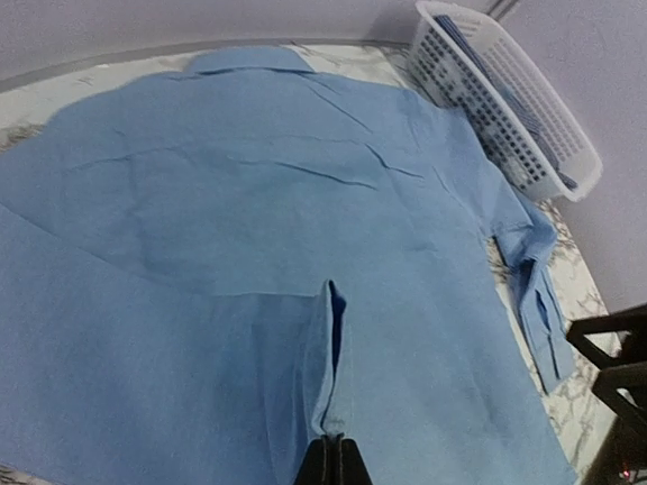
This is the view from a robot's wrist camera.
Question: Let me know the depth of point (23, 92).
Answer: 27.4 centimetres.

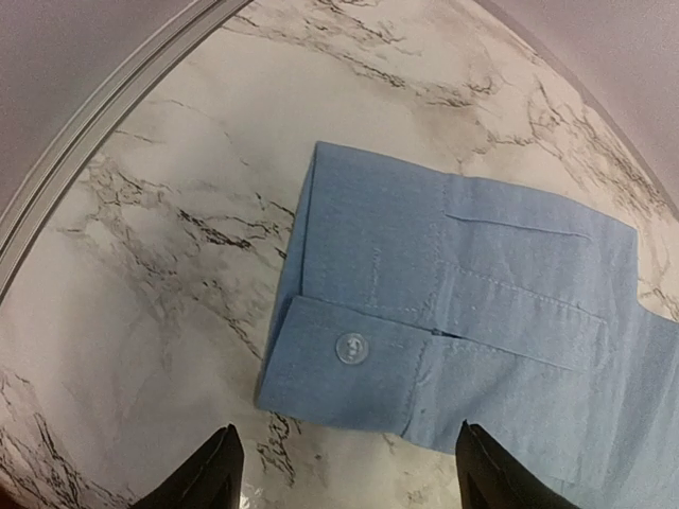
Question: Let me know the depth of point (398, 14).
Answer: 16.0 centimetres.

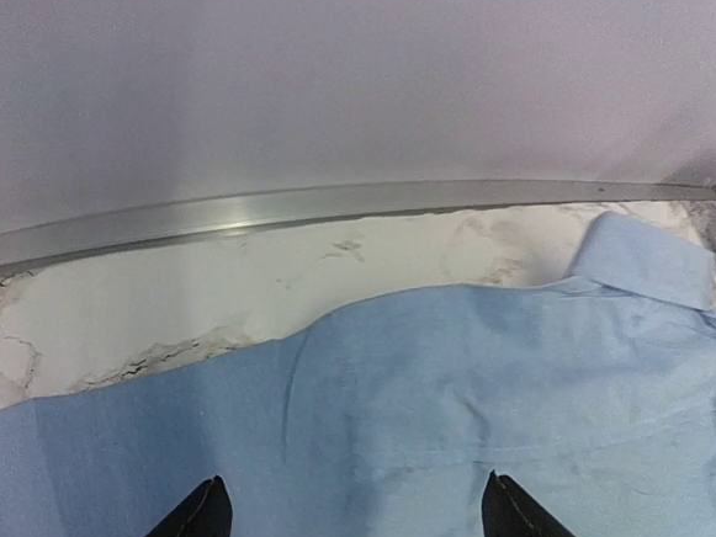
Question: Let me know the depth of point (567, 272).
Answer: 25.4 centimetres.

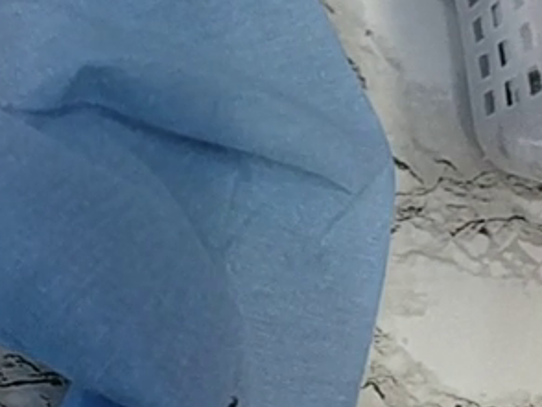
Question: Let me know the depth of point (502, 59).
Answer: 15.7 centimetres.

